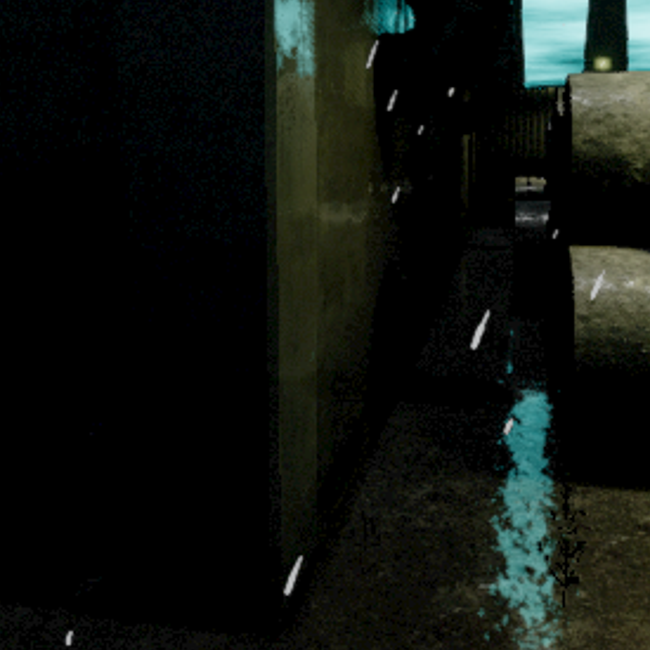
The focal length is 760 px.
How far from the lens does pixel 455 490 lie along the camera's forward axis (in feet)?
22.1

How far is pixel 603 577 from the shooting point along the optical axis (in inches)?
214

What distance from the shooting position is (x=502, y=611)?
16.7ft

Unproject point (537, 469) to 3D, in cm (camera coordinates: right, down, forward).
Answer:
(197, 127, 715)

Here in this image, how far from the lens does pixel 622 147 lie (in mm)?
7043

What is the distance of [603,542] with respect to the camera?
19.3ft

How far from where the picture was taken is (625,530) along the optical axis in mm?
6041

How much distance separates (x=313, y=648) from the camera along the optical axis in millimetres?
4769

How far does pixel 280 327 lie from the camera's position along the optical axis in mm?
4566

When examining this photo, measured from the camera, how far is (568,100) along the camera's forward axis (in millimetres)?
8475
